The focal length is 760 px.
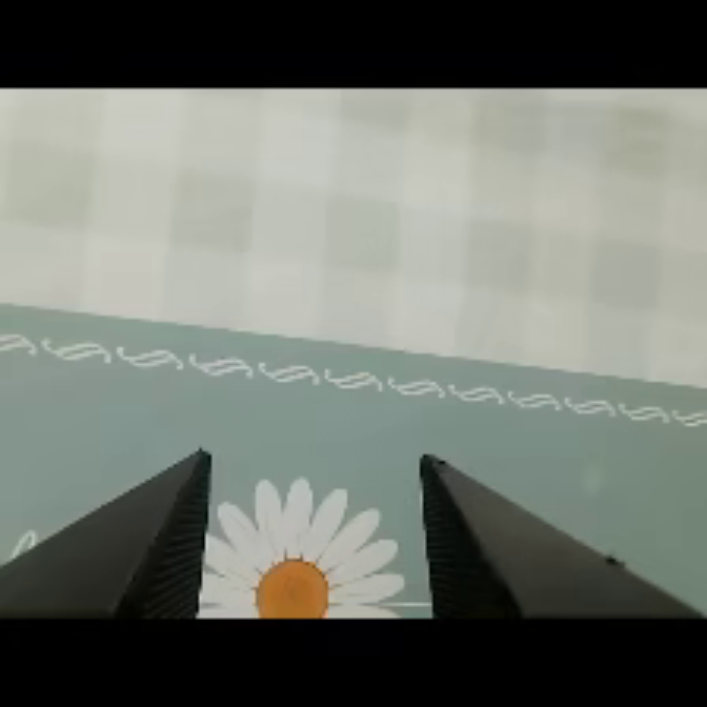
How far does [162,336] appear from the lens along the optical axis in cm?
37.5

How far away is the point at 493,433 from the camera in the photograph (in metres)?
0.41

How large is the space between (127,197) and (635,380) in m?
0.30

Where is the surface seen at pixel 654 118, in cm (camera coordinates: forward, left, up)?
(44.4, -19.0, 14.5)

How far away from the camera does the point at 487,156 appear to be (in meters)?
0.42

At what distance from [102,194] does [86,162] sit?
17 millimetres

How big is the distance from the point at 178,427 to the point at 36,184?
0.445ft

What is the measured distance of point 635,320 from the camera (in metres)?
0.44

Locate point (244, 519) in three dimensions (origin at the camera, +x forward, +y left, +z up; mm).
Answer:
(380, 43, -77)

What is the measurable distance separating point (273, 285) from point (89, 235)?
93mm

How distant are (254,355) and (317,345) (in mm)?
33

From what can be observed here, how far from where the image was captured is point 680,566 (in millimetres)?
439

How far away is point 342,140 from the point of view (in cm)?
40.0

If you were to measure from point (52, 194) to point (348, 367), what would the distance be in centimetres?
17.0

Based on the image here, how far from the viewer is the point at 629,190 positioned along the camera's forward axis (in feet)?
1.44

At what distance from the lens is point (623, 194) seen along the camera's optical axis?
1.437 feet

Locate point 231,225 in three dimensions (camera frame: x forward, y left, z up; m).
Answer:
(0.386, 0.050, 0.071)

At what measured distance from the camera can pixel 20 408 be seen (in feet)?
1.18
